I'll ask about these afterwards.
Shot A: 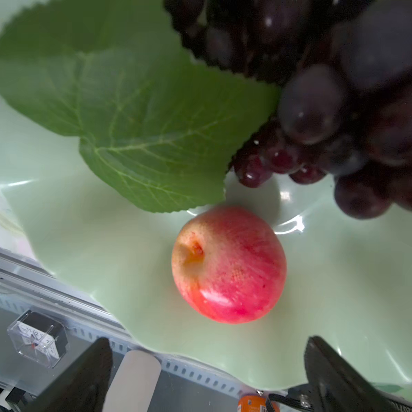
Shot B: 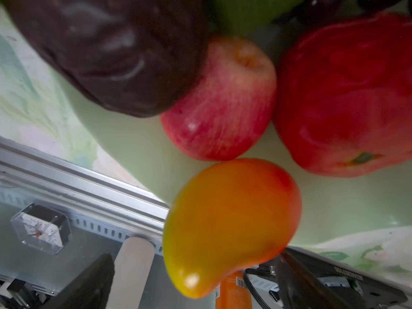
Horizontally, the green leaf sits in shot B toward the right.
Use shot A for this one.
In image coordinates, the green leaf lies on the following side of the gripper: left.
